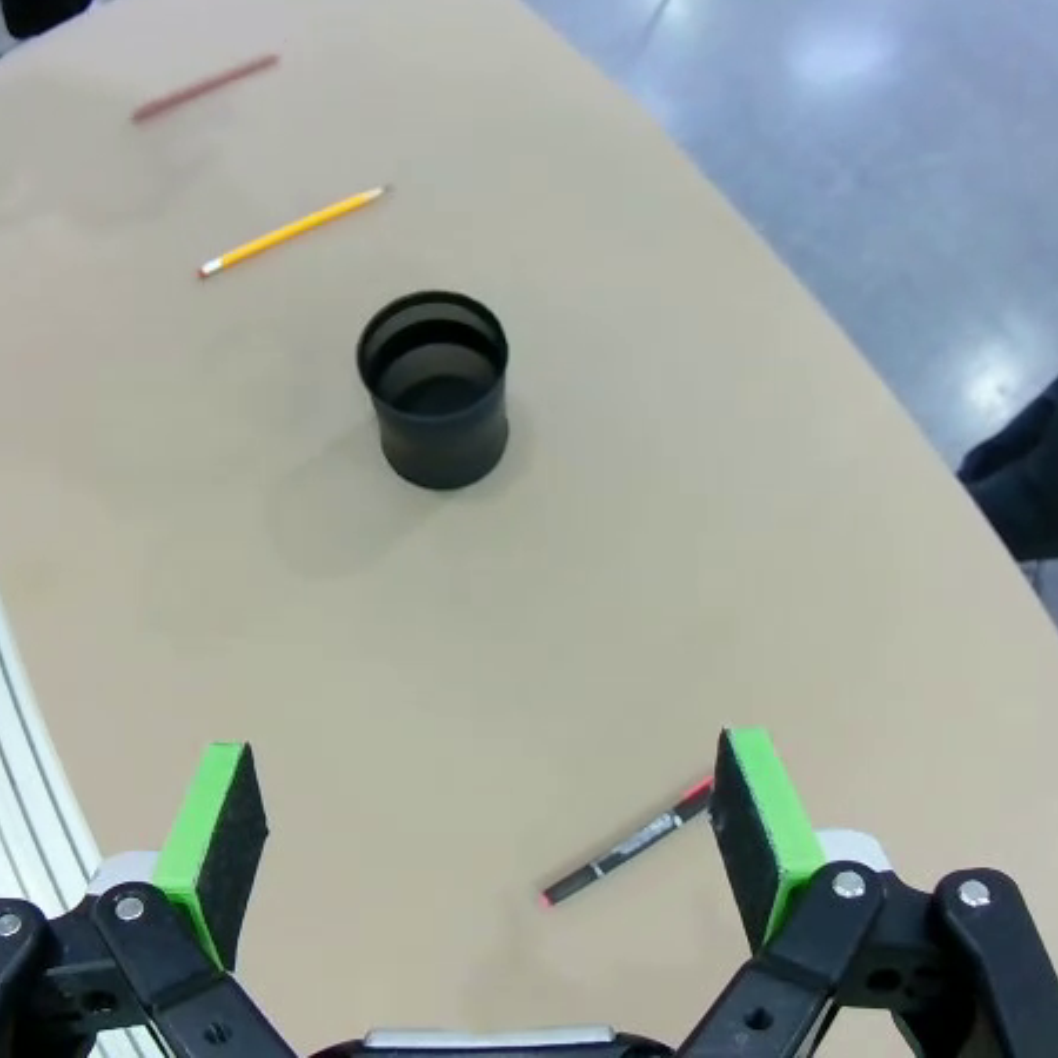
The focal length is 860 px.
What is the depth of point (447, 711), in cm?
48.4
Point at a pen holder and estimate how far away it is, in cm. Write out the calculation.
Position in the image: (433, 351)
Edges: (432, 292), (432, 487)
Apparent size = 487 − 292 = 195 px
Real size ≈ 11.9 cm
Depth = focal length × real size / apparent size = 860 × 11.9 / 195 = 52.5 cm
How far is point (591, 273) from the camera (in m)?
0.587
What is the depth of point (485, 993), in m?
0.425
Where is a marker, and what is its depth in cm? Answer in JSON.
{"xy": [668, 817], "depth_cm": 44.9}
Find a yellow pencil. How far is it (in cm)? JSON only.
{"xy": [339, 210], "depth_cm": 61.1}
